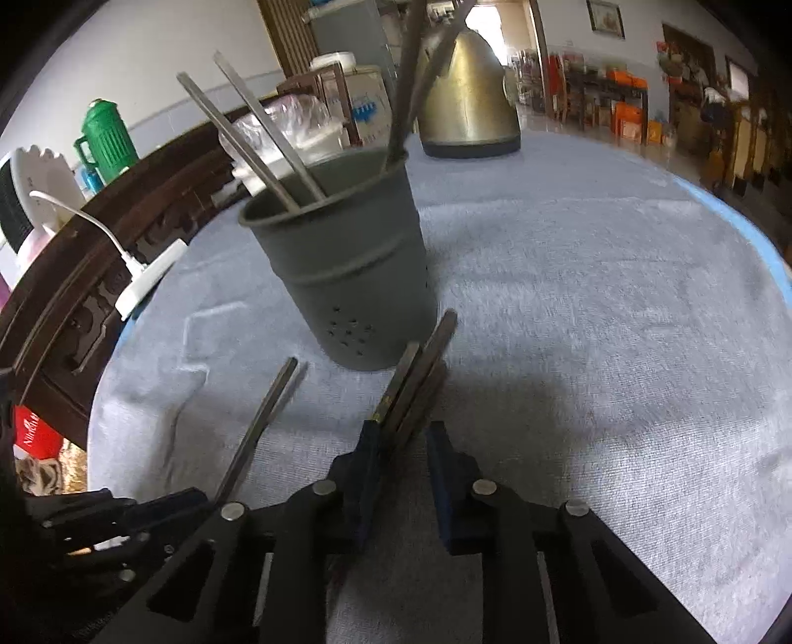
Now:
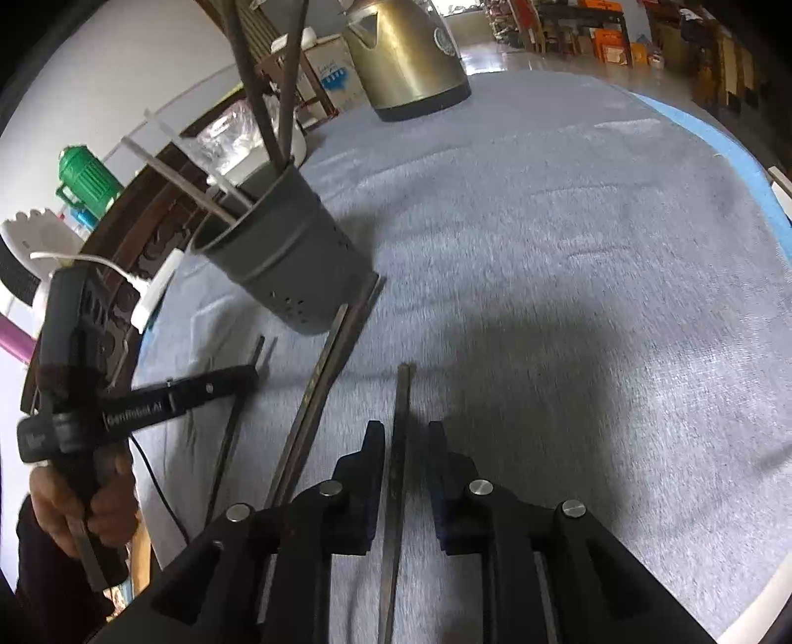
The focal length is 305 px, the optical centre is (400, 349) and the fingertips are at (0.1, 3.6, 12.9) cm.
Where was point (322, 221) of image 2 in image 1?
[417, 238]
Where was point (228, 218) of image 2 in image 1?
[290, 202]
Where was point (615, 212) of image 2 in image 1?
[674, 288]
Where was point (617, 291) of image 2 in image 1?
[685, 365]
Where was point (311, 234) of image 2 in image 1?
[403, 249]
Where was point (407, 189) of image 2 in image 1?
[471, 230]
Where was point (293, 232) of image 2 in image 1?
[390, 239]
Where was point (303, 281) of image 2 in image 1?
[379, 302]
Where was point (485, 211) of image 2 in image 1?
[561, 270]
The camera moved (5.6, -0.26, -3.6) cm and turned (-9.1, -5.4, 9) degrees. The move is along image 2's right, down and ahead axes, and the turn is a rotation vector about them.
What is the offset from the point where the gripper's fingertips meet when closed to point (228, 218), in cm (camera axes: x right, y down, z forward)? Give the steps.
Match in image 1: (290, 202)
Lens distortion: too large to triangulate
Estimated depth ≈ 16.2 cm
Right of the camera ≈ -11.2 cm
Down from the camera ≈ -8.5 cm
Offset = (right, down, depth) - fingertips = (-11.2, -8.5, 16.2) - (0.1, 3.6, 12.9) = (-11.3, -12.1, 3.3) cm
If I closed now, would that point be between the fingertips? no
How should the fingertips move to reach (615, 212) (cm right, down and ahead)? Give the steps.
Match in image 1: (674, 288)
Lens distortion: too large to triangulate
Estimated depth ≈ 16.1 cm
Right of the camera ≈ 15.3 cm
Down from the camera ≈ -9.8 cm
Offset = (right, down, depth) - fingertips = (15.3, -9.8, 16.1) - (0.1, 3.6, 12.9) = (15.2, -13.4, 3.2) cm
If I closed now, would that point be between the fingertips? no
